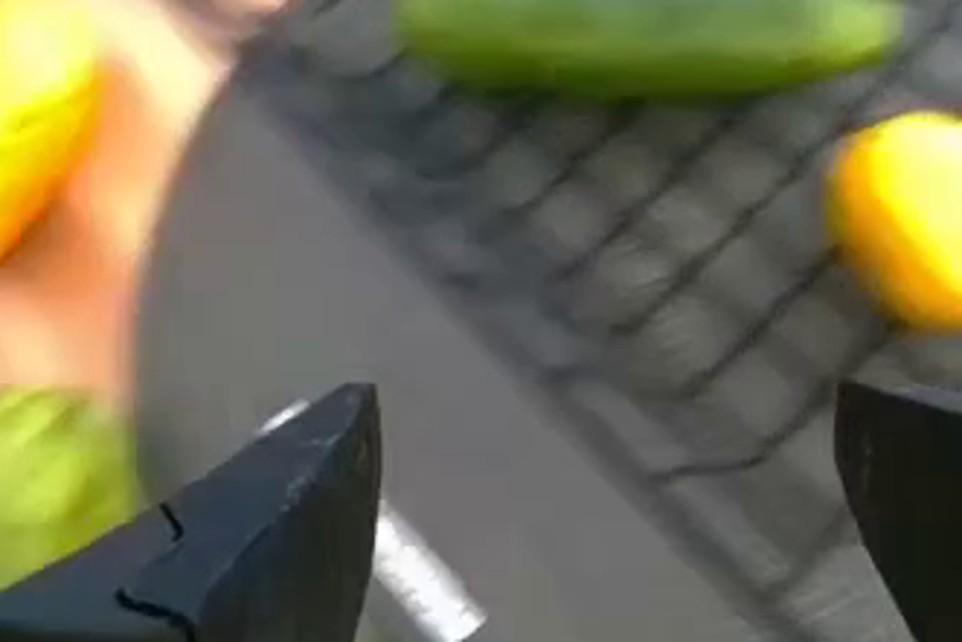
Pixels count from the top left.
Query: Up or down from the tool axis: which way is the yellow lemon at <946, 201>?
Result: It's down in the gripper's frame.
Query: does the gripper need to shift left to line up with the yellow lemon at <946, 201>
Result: no
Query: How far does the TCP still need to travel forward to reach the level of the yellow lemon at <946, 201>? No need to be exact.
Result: 0.16 meters in the pointing direction.
